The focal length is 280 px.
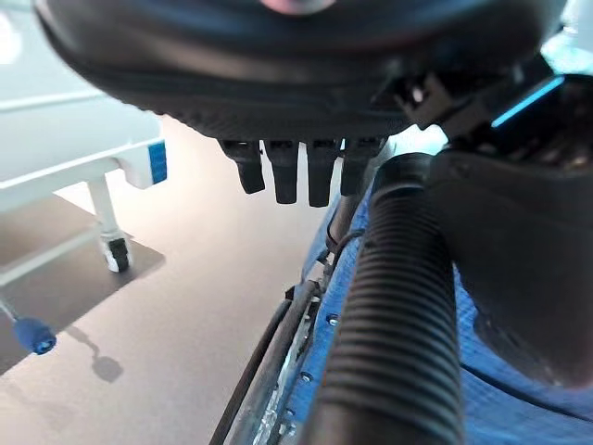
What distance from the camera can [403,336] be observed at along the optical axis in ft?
0.158

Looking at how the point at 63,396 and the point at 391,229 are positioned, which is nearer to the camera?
the point at 391,229

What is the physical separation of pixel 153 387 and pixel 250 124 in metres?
0.628

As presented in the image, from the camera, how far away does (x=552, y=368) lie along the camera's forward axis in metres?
0.059

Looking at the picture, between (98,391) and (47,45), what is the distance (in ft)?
1.800

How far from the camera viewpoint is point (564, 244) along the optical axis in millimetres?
44

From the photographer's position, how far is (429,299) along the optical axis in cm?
5.2

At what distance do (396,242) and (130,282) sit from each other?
0.772 m

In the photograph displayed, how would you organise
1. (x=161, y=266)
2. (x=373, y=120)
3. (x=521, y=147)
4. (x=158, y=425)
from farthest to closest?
(x=161, y=266) → (x=158, y=425) → (x=373, y=120) → (x=521, y=147)

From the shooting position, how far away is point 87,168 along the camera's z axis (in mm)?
421

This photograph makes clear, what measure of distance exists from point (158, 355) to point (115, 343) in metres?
0.091

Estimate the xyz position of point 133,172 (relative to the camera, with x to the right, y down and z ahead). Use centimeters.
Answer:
(-30.7, -10.5, 49.0)

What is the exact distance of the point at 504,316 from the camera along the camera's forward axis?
0.061m

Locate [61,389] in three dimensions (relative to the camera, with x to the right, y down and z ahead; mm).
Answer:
(-445, 281, 497)

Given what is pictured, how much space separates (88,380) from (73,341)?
0.091 m

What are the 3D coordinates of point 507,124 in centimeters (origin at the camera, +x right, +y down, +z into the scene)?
(3.2, -1.8, 4.6)

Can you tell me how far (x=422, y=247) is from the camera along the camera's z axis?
0.060m

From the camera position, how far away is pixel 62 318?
22.85 inches

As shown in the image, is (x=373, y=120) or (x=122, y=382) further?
(x=122, y=382)

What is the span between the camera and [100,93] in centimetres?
40.3

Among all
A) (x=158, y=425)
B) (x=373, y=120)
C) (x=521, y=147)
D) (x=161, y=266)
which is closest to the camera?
(x=521, y=147)

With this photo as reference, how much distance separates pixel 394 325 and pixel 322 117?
0.153ft
